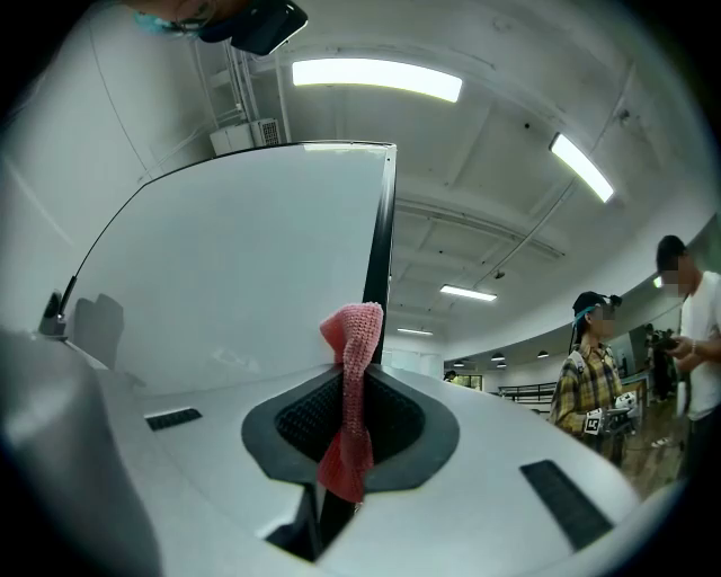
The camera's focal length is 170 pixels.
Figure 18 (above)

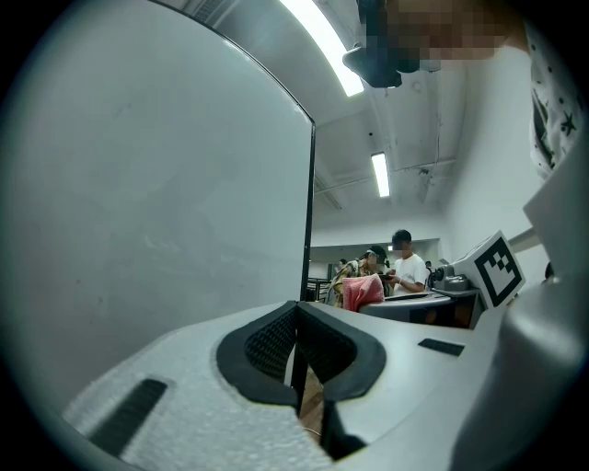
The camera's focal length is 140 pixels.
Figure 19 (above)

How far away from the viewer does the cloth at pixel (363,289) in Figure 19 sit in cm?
15 cm
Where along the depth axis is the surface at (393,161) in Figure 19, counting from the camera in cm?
212 cm
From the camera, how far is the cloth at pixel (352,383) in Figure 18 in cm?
9 cm
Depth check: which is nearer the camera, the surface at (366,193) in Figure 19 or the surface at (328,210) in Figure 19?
the surface at (366,193) in Figure 19
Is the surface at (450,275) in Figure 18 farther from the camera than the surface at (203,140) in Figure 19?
yes
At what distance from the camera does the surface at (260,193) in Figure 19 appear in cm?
23 cm
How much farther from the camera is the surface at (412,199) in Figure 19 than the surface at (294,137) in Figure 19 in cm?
275 cm
